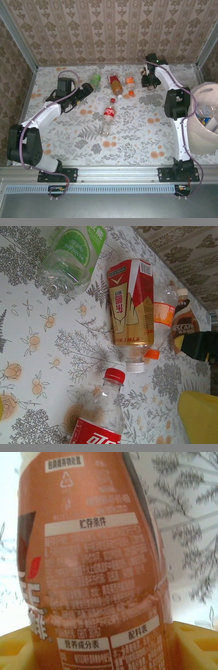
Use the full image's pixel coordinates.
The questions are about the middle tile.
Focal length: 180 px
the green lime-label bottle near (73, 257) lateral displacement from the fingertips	Left by 1.7 cm
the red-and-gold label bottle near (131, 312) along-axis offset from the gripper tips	19.3 cm
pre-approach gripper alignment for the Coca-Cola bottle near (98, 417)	Right by 1.4 cm, down by 12.4 cm
